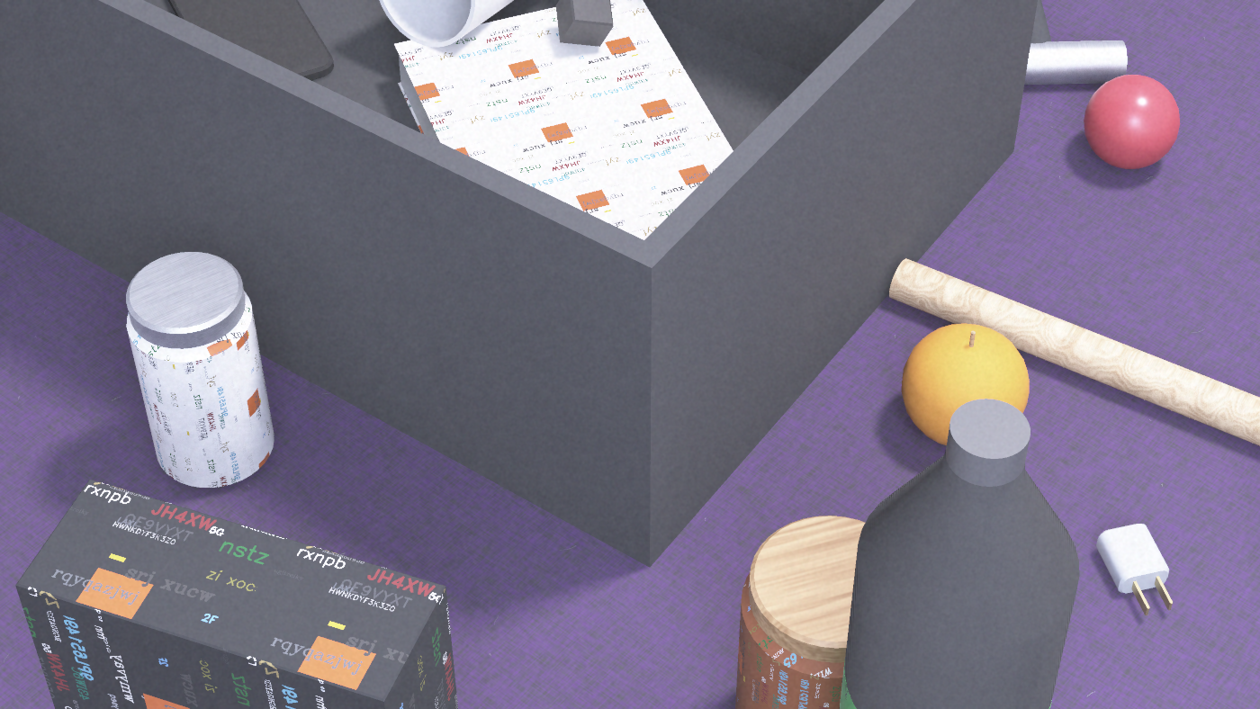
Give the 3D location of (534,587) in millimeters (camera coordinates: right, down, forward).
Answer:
(-50, 121, 1194)

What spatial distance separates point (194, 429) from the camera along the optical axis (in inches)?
47.18

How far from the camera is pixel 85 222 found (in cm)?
133.6

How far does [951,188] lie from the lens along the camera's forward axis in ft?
4.448

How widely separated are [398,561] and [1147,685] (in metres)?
0.390

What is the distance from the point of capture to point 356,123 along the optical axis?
1.112 metres

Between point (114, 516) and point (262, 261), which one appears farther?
point (262, 261)

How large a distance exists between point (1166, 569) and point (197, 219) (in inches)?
21.75

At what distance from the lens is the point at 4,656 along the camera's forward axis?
116.4 cm

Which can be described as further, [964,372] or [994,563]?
[964,372]

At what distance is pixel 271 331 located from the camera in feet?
4.217

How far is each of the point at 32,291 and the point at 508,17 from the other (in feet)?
1.215

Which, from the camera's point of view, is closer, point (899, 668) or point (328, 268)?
point (899, 668)

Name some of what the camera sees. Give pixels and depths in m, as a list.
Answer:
- block (584, 21): 1.414 m
- jar (200, 369): 1.167 m

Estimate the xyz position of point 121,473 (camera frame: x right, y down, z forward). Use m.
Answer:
(-0.277, 0.065, 1.248)

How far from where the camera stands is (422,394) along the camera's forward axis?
1230 millimetres

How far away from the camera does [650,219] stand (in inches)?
52.49

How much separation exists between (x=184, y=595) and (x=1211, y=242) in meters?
0.715
